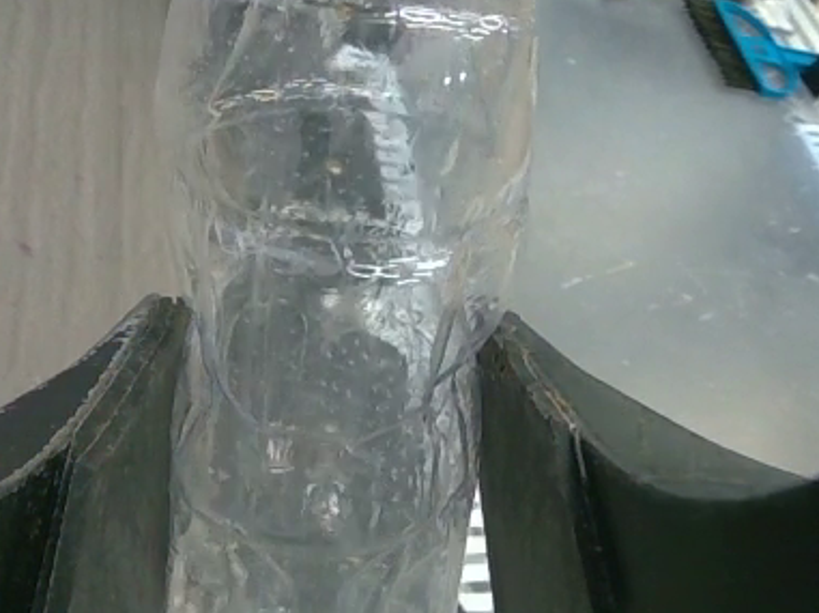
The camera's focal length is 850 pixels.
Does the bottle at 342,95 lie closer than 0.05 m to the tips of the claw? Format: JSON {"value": false}
